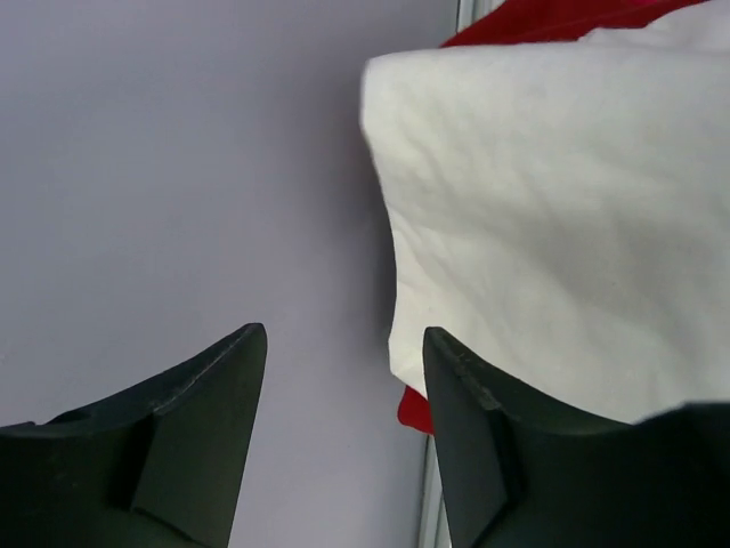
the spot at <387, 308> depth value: 32.5 centimetres
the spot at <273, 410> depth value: 25.7 centimetres
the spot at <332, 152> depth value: 24.9 centimetres
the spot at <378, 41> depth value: 25.6 centimetres
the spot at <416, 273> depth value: 25.3 centimetres
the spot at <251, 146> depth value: 20.7 centimetres
